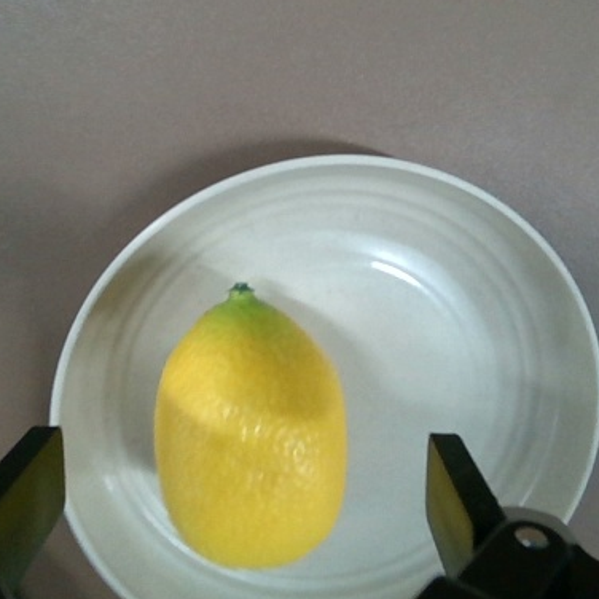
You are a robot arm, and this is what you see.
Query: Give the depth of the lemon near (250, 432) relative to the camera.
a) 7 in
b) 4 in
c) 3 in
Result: a) 7 in
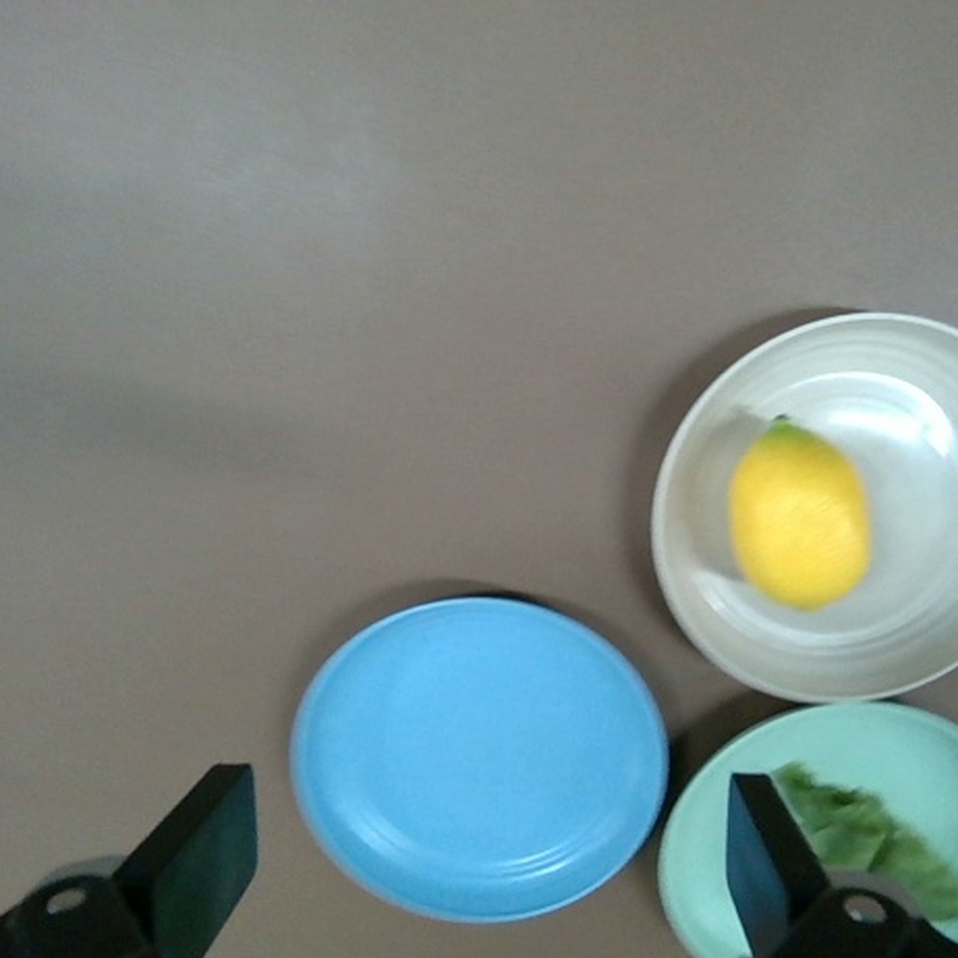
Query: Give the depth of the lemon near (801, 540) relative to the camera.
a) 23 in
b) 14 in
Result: b) 14 in
